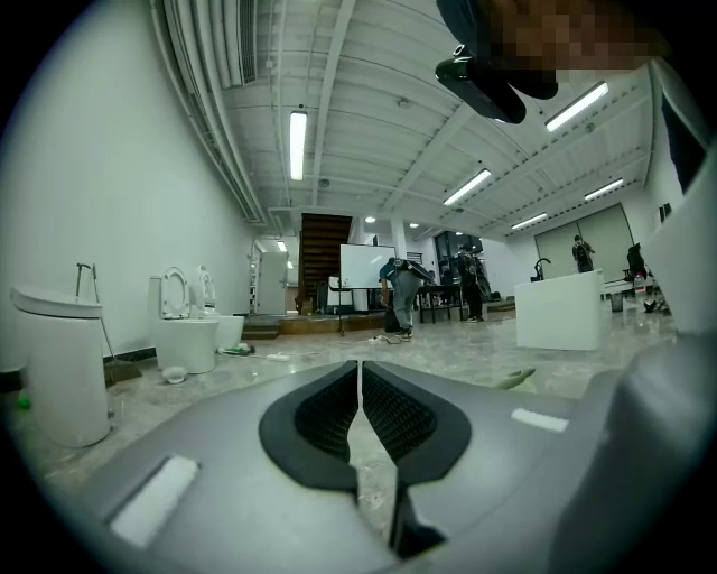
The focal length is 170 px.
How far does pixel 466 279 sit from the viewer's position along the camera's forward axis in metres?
3.175

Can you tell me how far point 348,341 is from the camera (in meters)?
2.245

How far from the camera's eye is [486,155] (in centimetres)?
208.2

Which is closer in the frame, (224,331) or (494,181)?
(224,331)

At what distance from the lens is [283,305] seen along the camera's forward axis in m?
4.646

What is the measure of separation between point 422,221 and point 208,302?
15.470 feet

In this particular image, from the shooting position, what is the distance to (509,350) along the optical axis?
3.651 feet

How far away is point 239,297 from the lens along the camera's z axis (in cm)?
317.0

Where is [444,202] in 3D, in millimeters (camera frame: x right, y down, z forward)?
(1732, -1710, 3165)

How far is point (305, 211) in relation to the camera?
3.488m

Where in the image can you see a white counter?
(560, 315)

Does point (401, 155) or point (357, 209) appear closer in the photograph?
point (401, 155)

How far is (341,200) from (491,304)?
5.671 metres

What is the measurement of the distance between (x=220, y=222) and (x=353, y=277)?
2.552 meters

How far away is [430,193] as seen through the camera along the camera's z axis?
332.2 cm

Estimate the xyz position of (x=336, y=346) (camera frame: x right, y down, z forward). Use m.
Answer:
(-0.315, 0.781, 1.938)

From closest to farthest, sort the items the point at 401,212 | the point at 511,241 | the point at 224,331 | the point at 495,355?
the point at 495,355 < the point at 224,331 < the point at 401,212 < the point at 511,241

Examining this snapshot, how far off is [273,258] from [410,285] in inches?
167.42
